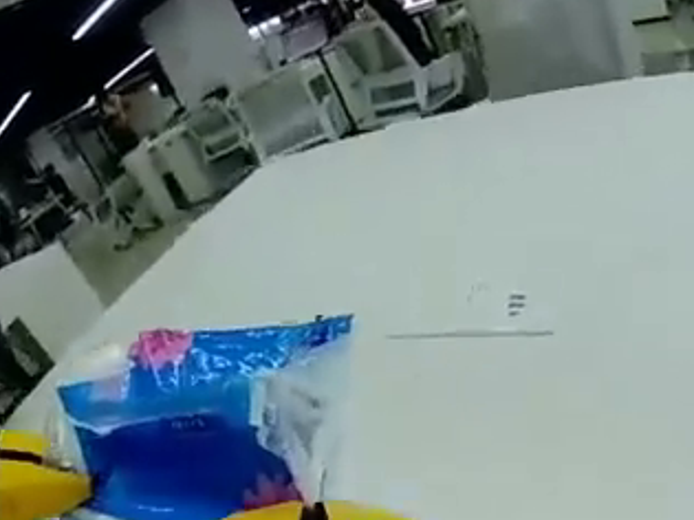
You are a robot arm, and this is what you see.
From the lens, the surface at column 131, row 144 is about 4.336 m away.
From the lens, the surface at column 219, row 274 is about 0.675 m away.
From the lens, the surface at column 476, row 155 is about 0.642 m away.
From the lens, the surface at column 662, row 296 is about 0.295 m away.
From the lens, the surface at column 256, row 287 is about 0.584 m away.
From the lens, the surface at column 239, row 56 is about 5.177 m away.
